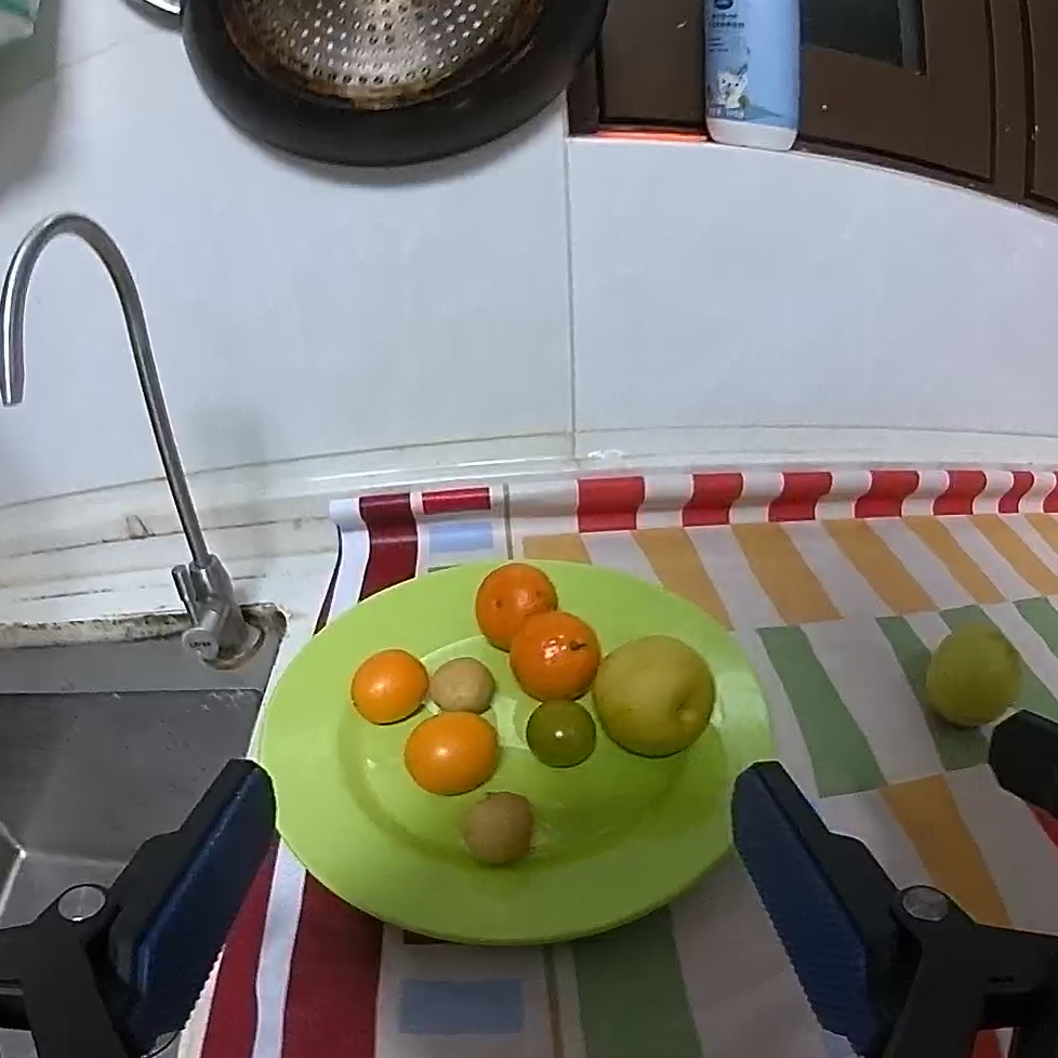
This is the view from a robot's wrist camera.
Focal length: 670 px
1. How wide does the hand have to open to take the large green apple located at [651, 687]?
4.8 cm
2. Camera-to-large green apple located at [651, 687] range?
25.2 cm
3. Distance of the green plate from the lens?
24.1 cm
